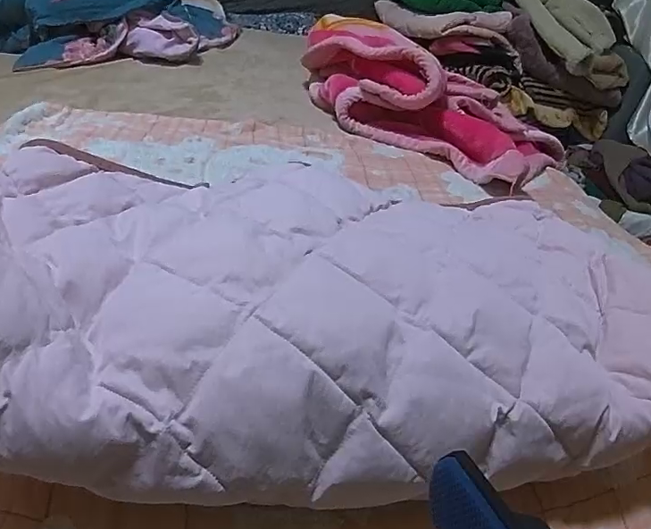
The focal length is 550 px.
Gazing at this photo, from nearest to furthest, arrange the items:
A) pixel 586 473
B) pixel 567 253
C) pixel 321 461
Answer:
pixel 321 461, pixel 586 473, pixel 567 253

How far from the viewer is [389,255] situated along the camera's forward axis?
1.123 ft

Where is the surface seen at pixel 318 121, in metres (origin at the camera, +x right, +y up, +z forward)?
(-0.006, 0.255, 0.963)

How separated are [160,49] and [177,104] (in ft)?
1.151

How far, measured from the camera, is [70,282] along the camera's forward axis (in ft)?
0.856

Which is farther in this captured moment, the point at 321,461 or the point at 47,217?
the point at 47,217

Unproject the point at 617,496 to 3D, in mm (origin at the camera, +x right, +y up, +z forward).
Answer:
(229, -162, 345)

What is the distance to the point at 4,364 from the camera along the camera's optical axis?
0.207 metres

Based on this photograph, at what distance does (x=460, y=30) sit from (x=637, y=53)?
77.1 cm

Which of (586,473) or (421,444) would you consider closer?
(421,444)

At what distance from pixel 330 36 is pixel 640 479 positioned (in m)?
0.966

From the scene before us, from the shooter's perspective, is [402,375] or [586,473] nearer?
[402,375]

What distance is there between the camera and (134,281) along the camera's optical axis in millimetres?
274

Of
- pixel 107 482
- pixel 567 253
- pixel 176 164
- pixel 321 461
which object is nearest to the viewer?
pixel 107 482

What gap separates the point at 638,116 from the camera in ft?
5.892

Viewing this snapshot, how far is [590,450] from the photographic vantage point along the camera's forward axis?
29.5cm

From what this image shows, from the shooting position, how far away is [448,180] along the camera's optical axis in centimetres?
82.3

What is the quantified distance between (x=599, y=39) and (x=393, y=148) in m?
1.439

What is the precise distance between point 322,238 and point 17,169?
9.06 inches

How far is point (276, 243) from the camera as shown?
1.046 ft

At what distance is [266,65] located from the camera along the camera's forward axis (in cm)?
130.9

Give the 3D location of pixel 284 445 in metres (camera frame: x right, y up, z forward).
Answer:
(-0.017, -0.082, 0.241)

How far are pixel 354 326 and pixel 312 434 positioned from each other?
0.059m
